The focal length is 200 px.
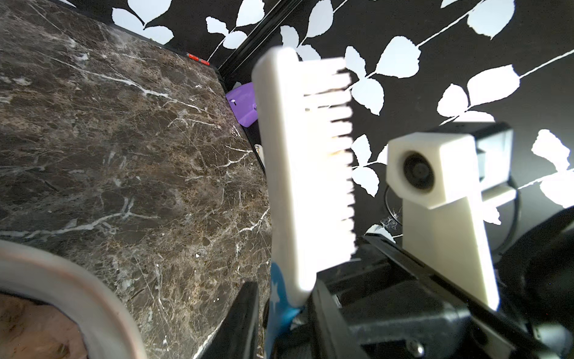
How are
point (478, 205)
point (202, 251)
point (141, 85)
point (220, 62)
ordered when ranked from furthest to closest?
point (220, 62)
point (141, 85)
point (202, 251)
point (478, 205)

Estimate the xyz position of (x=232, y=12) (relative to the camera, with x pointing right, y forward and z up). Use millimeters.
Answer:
(-156, 573, 449)

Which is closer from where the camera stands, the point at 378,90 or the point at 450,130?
the point at 450,130

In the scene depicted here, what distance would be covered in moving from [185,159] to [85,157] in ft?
0.526

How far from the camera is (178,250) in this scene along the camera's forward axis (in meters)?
0.340

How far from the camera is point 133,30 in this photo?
18.53 inches

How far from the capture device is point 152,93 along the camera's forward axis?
1.393 feet

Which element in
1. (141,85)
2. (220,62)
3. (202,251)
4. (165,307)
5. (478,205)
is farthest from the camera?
(220,62)

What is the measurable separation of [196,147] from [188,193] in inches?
4.48

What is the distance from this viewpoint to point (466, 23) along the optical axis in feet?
1.484

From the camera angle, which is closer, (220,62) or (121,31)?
(121,31)

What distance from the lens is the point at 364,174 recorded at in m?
0.603

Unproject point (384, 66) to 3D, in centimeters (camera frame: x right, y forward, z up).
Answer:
(25.4, 53.4, 27.8)

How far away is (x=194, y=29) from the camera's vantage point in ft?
1.812

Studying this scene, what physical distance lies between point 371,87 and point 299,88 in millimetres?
564

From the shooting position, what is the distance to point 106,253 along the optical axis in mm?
263

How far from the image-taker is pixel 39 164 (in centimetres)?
24.3

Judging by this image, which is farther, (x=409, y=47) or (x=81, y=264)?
(x=409, y=47)

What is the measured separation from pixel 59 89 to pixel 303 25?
581mm

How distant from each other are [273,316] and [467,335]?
0.283ft

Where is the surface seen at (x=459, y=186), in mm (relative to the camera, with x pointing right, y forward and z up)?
(72, 87, -3)

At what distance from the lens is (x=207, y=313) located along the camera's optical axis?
13.22 inches

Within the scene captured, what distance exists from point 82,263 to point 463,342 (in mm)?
356
